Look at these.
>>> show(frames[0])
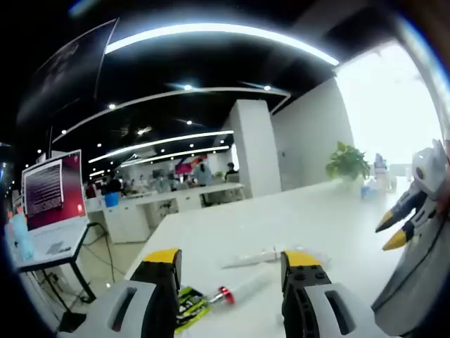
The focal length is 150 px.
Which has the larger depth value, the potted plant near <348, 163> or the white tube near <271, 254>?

potted plant

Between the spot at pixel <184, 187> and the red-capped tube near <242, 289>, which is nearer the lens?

red-capped tube near <242, 289>

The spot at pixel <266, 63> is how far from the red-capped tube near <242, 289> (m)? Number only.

2.80

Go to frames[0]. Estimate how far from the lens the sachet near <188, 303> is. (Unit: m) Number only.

0.23

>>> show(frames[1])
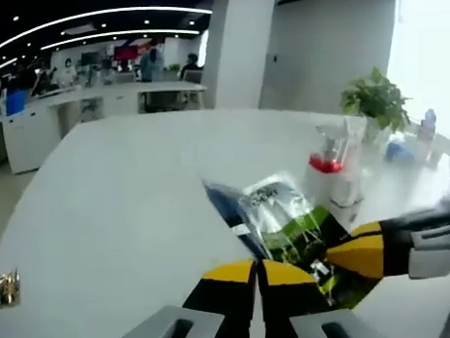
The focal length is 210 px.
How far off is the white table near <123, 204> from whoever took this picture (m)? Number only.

0.34

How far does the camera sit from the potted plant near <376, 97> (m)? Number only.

0.73

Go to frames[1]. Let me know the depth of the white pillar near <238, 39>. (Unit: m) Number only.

2.32

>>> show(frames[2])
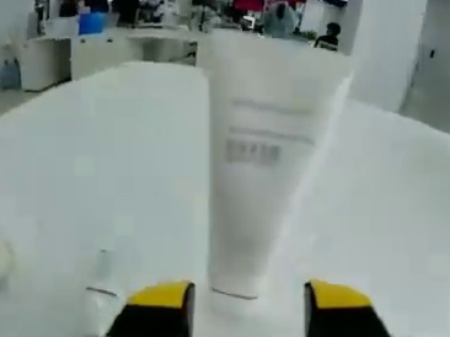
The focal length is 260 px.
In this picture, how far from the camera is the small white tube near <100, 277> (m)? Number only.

0.19

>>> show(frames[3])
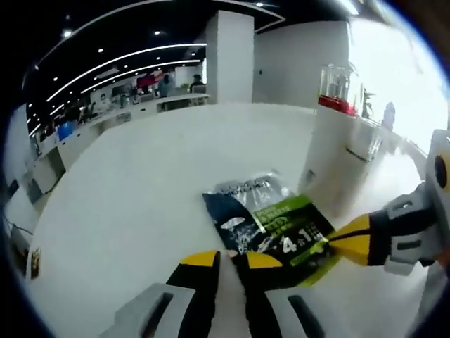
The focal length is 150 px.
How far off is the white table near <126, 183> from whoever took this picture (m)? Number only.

0.20

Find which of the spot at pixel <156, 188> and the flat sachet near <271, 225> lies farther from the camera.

spot at pixel <156, 188>

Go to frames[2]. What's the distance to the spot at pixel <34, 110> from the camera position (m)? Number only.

0.48

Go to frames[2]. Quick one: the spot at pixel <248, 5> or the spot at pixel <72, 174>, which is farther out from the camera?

spot at pixel <248, 5>

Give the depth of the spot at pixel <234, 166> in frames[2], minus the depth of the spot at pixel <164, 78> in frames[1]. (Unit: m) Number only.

-3.27

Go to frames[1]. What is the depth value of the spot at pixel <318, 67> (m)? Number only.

2.38

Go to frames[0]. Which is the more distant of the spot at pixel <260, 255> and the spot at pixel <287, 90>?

spot at pixel <287, 90>

